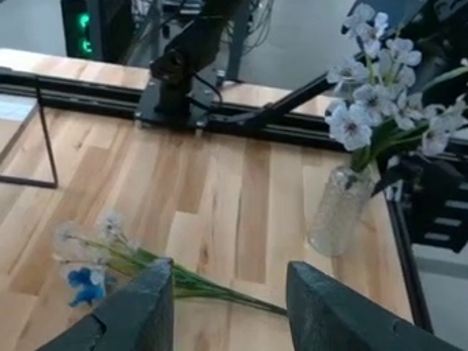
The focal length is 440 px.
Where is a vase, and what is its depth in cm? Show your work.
Position in the image: (349, 185)
Edges: (321, 201), (360, 216)
Size in the image = √((360 − 321)² + (216 − 201)²) = 42 px
Real size ≈ 5.1 cm
Depth = focal length × real size ÷ size in the image = 440 × 5.1 ÷ 42 = 53.4 cm
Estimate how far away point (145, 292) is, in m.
0.086
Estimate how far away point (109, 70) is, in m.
0.898
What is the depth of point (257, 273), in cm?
56.3
